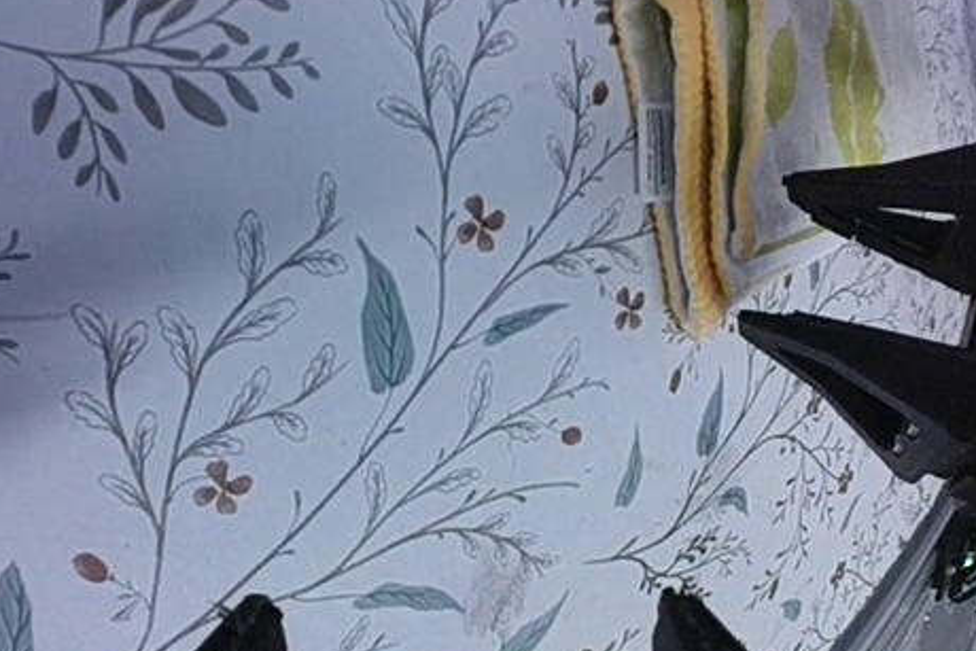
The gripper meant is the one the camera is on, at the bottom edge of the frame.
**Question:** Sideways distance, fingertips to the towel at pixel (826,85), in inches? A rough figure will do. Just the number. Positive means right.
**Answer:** 6

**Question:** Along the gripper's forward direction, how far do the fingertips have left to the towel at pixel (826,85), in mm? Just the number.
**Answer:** 209

